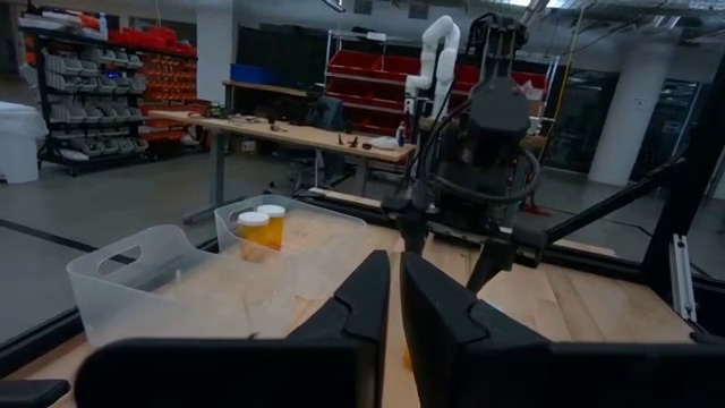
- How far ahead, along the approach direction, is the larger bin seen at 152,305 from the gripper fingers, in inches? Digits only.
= 7.0
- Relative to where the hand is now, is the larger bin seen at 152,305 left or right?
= left
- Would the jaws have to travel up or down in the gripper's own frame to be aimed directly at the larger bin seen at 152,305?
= down
